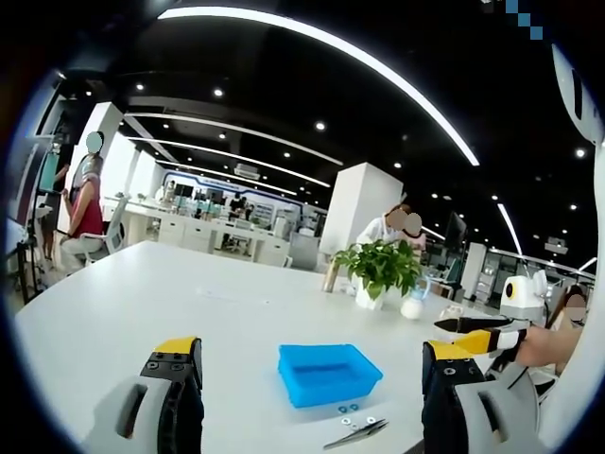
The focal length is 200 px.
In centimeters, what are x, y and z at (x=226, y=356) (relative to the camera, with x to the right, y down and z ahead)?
(-17.5, 21.9, 32.2)

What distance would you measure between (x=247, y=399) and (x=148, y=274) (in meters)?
0.559

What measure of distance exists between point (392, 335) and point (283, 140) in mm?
3563

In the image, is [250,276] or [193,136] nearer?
[250,276]

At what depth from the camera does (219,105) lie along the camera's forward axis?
2.298 metres

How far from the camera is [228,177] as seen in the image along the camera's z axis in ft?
16.949

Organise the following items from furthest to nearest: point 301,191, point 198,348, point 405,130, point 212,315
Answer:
point 301,191 > point 405,130 > point 212,315 > point 198,348

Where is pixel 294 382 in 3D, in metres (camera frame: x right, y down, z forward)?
(-0.031, 0.210, 0.252)

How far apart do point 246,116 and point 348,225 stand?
2.497 meters

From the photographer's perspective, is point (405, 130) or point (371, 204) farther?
point (371, 204)

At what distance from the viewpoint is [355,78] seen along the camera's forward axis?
1536 millimetres

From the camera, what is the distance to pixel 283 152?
3.964 m

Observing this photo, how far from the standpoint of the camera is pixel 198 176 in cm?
502.8

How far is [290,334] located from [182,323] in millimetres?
277

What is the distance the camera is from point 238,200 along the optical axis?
500.7 cm

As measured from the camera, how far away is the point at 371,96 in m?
1.741

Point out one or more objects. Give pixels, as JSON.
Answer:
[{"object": "tweezers", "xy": [354, 434]}]

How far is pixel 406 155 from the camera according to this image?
2658mm
